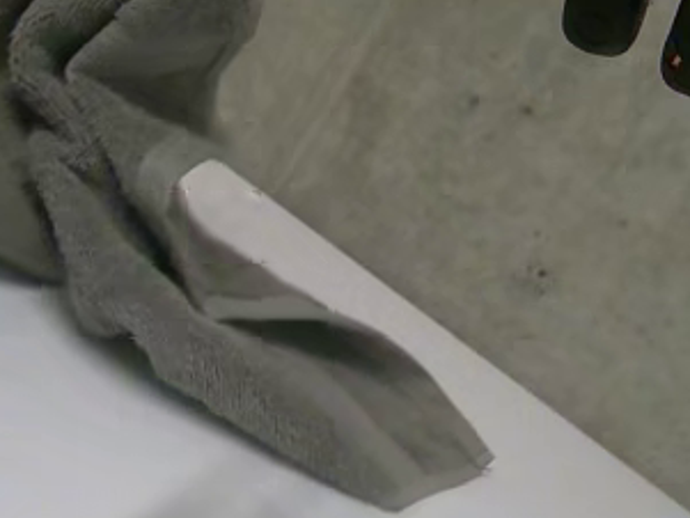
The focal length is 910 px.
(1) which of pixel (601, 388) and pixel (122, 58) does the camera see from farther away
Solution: pixel (601, 388)
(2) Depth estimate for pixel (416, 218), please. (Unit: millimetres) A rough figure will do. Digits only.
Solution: 696
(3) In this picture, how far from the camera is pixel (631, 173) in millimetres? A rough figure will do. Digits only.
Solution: 634
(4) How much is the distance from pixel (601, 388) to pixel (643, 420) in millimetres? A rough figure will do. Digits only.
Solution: 36
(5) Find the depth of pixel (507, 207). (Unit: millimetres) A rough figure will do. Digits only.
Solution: 669
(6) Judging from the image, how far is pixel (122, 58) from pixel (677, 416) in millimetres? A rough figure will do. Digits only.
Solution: 463
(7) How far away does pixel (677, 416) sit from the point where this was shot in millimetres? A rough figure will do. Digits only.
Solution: 644
